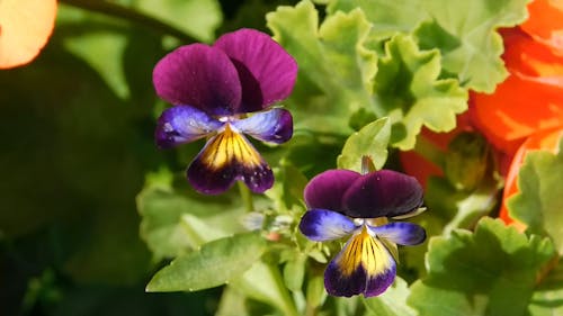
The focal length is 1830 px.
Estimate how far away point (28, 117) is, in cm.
43.2
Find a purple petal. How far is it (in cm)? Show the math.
Location: (198, 79)
Opposite edges: (154, 66), (241, 92)
Apparent size = √((241 − 154)² + (92 − 66)²) = 91 px
Physical size ≈ 1.6 cm
Distance from the camera = focal length × physical size ÷ apparent size = 1830 × 1.6 ÷ 91 = 32.2 cm
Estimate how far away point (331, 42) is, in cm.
36.3
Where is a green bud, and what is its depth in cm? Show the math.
Location: (466, 160)
Opposite edges: (461, 189), (472, 132)
Apparent size = √((472 − 461)² + (189 − 132)²) = 58 px
Physical size ≈ 1.2 cm
Distance from the camera = focal length × physical size ÷ apparent size = 1830 × 1.2 ÷ 58 = 37.9 cm
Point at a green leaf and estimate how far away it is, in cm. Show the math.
Location: (179, 216)
Opposite edges: (141, 223), (262, 204)
Apparent size = √((262 − 141)² + (223 − 204)²) = 122 px
Physical size ≈ 2.7 cm
Distance from the camera = focal length × physical size ÷ apparent size = 1830 × 2.7 ÷ 122 = 40.5 cm
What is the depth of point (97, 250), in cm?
44.1
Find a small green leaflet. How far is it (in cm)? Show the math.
Location: (209, 264)
Opposite edges: (146, 289), (265, 243)
Apparent size = √((265 − 146)² + (289 − 243)²) = 128 px
Physical size ≈ 2.4 cm
Distance from the camera = focal length × physical size ÷ apparent size = 1830 × 2.4 ÷ 128 = 34.3 cm
